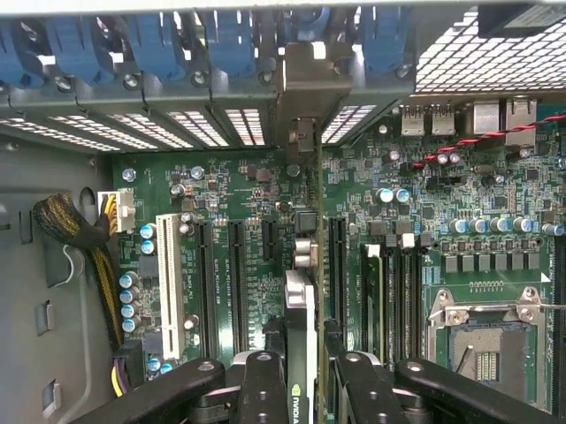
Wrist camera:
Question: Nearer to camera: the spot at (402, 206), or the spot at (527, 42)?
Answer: The spot at (527, 42).

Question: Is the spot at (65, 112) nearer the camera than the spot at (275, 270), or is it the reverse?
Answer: The spot at (65, 112).

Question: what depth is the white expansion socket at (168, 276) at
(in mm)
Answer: 206 millimetres.

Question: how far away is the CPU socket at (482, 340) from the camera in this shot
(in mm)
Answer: 220 millimetres.

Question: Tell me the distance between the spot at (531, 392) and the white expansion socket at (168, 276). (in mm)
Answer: 243 millimetres.

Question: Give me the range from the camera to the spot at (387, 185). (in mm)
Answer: 216 millimetres.

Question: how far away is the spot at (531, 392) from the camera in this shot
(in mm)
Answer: 223 millimetres.

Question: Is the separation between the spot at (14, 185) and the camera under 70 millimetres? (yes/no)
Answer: No.

